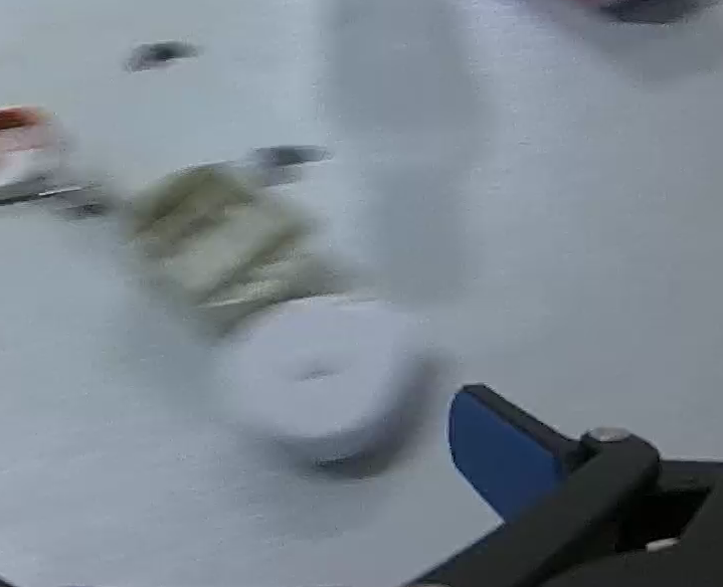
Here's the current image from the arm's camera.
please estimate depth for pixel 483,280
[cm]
25.7 cm.

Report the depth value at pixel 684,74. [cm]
33.5 cm.

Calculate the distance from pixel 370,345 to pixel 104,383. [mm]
87 mm.

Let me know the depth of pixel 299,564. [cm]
19.3 cm.

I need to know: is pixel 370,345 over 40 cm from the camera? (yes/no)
No.

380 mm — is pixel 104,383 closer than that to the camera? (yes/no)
Yes.

